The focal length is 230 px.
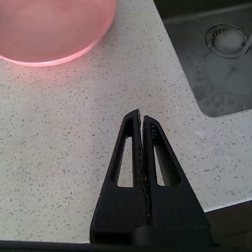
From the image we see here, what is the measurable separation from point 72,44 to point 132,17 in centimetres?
10.4

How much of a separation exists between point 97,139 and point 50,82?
4.17 inches

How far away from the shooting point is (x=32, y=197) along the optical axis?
245 millimetres

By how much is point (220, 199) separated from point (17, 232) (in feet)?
0.715

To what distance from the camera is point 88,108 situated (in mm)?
286

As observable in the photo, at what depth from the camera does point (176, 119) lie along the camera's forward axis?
281mm

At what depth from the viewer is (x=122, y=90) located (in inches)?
11.68

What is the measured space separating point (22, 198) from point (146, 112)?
174 mm

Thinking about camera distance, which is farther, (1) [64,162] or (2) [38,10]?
(2) [38,10]

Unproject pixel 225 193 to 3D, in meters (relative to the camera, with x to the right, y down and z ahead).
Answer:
(0.107, 0.073, 0.249)

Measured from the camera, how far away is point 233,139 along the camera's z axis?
0.273 meters

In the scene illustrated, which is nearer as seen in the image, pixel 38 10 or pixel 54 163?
pixel 54 163

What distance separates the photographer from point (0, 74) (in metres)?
0.306

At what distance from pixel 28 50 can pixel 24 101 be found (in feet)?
0.267

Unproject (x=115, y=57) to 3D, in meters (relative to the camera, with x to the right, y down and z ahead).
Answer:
(-0.015, -0.095, 0.318)

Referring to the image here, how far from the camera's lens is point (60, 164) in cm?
26.0

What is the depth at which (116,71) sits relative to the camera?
309 mm

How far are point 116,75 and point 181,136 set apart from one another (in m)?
0.118

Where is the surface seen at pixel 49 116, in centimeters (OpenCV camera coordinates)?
(-9.6, -1.3, 28.2)

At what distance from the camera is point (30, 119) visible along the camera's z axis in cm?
27.9

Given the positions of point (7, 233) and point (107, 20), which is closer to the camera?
point (7, 233)
